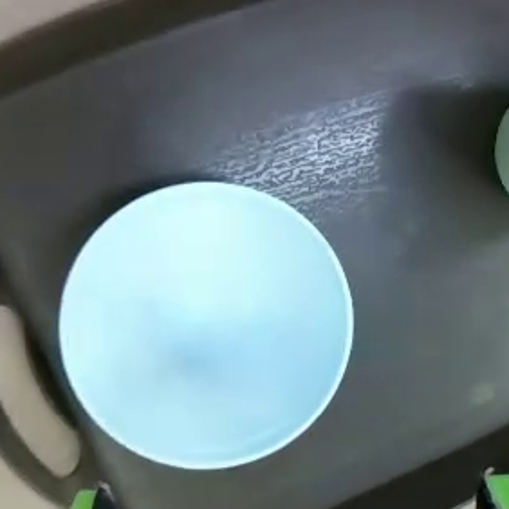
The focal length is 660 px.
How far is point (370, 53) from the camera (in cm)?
29.3
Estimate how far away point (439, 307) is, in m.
0.333
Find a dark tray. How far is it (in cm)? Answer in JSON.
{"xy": [340, 74], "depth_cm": 29.1}
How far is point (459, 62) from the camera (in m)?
0.306
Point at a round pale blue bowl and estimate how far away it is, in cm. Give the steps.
Position in the image: (206, 304)
Edge pixels: (60, 325), (352, 325)
Apparent span = 352 − 60 = 292 px
Real span ≈ 11.4 cm
Distance from the camera = focal length × real span / apparent span = 660 × 11.4 / 292 = 25.8 cm
